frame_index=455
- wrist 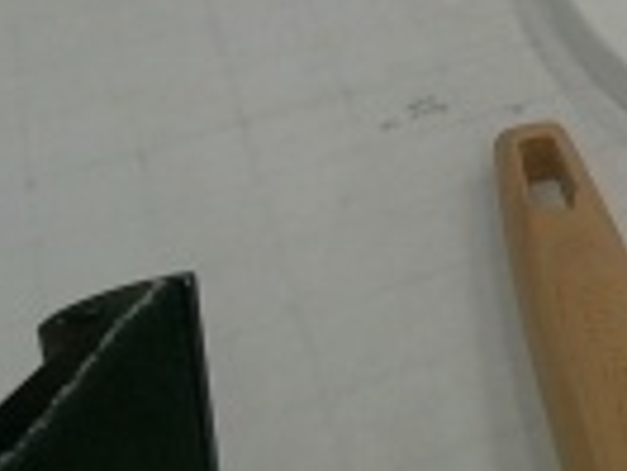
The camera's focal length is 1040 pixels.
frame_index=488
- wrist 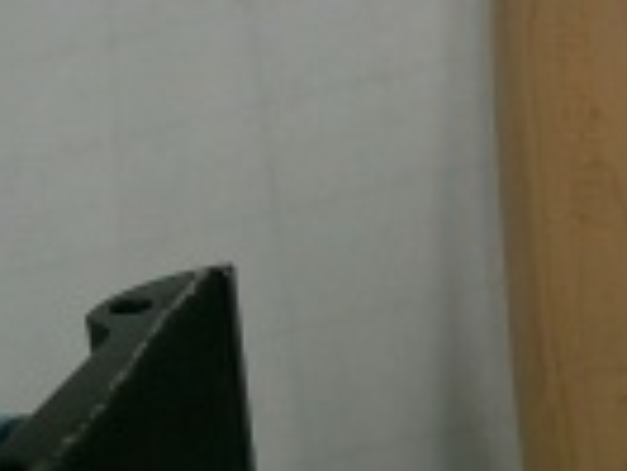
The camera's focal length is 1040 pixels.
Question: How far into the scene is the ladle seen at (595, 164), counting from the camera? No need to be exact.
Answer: 13 cm.

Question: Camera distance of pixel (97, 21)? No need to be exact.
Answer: 19 cm.

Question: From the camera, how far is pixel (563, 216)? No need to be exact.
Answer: 13 cm.

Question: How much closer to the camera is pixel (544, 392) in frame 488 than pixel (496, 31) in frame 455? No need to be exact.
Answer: 13 cm.

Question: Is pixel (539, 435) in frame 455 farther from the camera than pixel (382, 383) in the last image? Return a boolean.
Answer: True

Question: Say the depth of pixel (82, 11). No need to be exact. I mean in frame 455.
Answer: 28 cm.

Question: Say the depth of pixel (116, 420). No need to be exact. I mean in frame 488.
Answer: 8 cm.

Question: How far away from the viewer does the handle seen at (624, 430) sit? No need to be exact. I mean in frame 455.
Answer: 15 cm.

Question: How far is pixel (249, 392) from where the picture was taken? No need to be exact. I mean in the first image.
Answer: 19 cm.

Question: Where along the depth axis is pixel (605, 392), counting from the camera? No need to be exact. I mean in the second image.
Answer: 11 cm.

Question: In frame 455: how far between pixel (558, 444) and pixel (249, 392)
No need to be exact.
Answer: 6 cm.

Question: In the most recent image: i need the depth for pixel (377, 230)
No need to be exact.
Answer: 15 cm.

